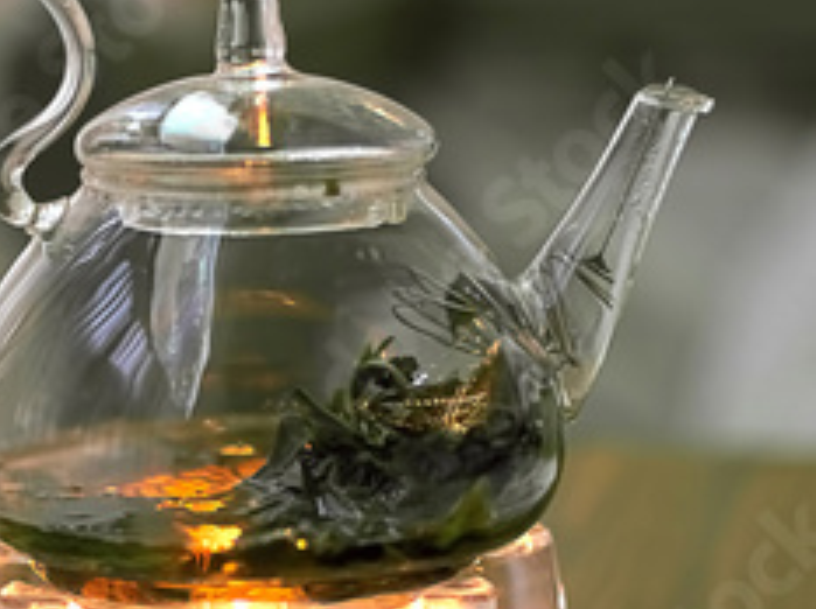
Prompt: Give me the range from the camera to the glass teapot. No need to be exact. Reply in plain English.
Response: Depth: 26 in.

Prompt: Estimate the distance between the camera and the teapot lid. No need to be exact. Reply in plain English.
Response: Estimated at 26 in.

